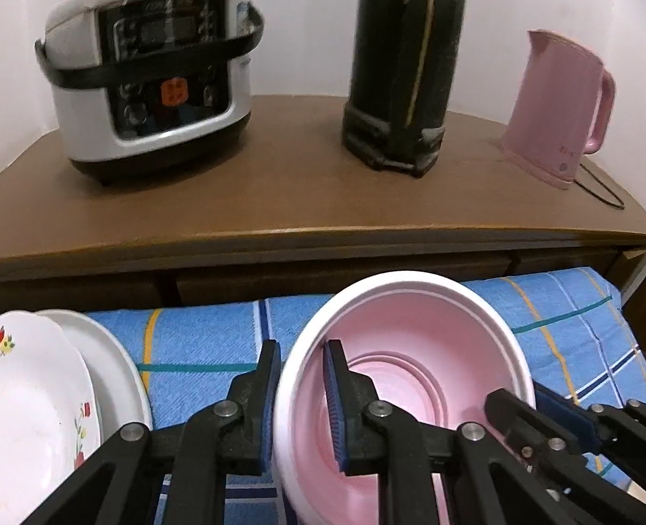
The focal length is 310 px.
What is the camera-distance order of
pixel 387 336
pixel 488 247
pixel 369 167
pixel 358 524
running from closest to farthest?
1. pixel 358 524
2. pixel 387 336
3. pixel 488 247
4. pixel 369 167

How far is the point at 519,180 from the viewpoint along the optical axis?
0.336 m

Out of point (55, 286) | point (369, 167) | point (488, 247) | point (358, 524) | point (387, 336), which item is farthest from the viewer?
point (369, 167)

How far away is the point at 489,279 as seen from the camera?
0.927 ft

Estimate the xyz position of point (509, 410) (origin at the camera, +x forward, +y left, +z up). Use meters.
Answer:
(0.100, -0.079, -0.061)

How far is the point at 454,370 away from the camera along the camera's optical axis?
0.455 feet

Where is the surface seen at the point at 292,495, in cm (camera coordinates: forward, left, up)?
(7.0, 0.7, -6.8)

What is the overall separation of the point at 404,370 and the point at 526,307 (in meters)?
0.170

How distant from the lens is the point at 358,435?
0.233 feet

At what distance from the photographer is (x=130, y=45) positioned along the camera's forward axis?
0.145m

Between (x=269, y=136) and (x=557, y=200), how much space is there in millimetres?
382

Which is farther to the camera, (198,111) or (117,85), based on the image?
(198,111)

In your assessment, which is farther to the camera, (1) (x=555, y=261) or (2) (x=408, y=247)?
(1) (x=555, y=261)

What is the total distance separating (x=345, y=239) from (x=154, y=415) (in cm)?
17.1

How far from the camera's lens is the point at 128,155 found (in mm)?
198

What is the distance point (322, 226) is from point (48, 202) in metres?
0.275

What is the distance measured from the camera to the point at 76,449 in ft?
0.330

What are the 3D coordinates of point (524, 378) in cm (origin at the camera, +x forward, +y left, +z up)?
(10.8, -9.0, -5.0)

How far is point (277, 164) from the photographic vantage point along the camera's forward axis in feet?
0.904

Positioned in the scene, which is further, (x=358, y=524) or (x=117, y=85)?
(x=117, y=85)

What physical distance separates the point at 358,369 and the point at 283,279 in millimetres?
109

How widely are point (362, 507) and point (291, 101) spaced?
1.695ft

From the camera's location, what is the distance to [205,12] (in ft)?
0.542
